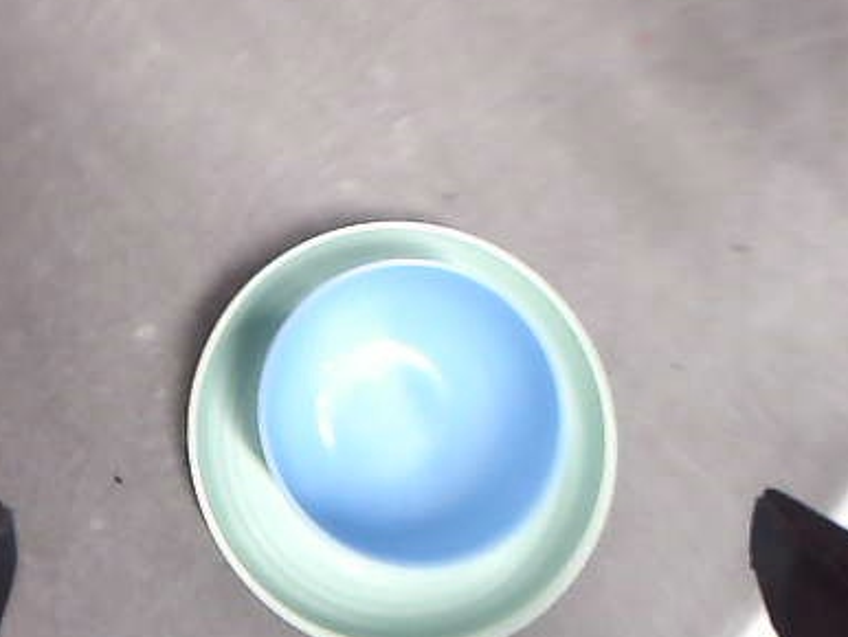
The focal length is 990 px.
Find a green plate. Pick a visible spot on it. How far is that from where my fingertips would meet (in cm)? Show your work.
Where the fingertips would meet: at (395, 524), depth ≈ 12.3 cm
Green plate: at (233, 484), depth ≈ 44.9 cm
Ahead = object depth − fingertip depth = 44.9 − 12.3 = 32.6 cm
Right of the fingertips ≈ -7.0 cm
Down from the fingertips ≈ 6.0 cm
Total distance = √(ahead² + right² + down²) = √(32.6² + (-7.0)² + 6.0²) = 33.9 cm
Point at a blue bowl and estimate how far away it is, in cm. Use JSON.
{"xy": [409, 407], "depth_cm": 47.5}
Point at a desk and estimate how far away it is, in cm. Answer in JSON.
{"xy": [110, 45], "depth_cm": 50.6}
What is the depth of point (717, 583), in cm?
48.8
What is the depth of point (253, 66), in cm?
51.8
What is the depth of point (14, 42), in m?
0.496
